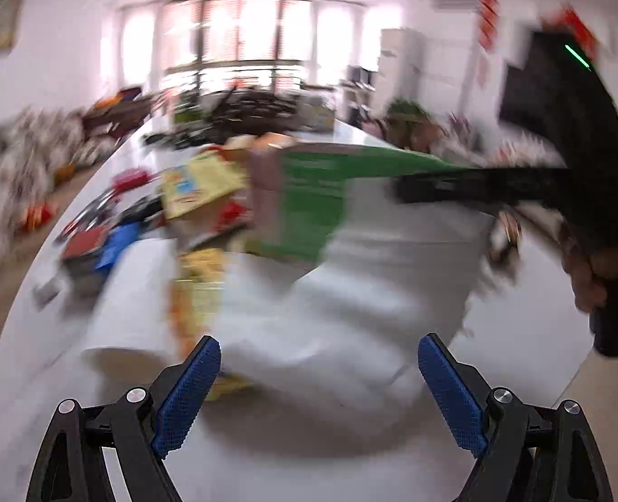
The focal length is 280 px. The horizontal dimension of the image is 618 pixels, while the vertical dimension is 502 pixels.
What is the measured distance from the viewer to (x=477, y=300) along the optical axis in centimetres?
24.8

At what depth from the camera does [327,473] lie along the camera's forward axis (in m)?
0.123

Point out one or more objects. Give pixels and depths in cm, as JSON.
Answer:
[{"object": "white desk", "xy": [296, 483], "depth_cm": 11.7}, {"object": "yellow package", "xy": [201, 190], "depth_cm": 30.9}]

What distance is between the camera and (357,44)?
3687mm

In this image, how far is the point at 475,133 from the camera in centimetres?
232.5

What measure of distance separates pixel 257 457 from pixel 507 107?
2942mm

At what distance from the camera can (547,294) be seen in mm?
260

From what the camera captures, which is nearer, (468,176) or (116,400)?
(468,176)

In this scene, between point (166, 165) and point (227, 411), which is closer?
point (227, 411)

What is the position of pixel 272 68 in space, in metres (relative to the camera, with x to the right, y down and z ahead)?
(-0.631, -3.019, 3.855)

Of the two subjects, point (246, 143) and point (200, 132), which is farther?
point (200, 132)

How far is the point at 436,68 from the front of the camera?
2.529 meters

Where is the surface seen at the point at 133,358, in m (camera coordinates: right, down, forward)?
(-0.111, 0.065, 0.139)

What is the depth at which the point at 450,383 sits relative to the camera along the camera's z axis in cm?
7.6

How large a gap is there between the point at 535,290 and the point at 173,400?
1.262ft

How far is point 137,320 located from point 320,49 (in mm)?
4986

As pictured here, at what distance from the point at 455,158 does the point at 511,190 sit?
3118 mm

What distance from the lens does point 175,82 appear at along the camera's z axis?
339.0 centimetres
